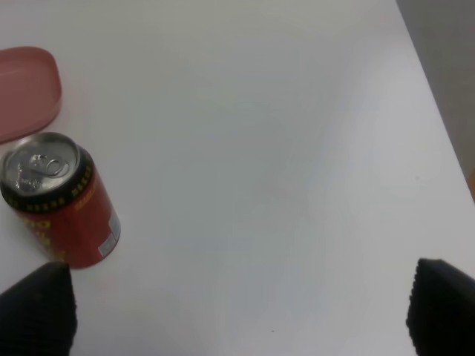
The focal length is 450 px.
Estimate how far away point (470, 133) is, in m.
0.967
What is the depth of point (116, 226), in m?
0.399
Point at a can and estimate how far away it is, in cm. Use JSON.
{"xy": [59, 198], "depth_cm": 31.7}
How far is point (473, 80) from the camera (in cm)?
83.9
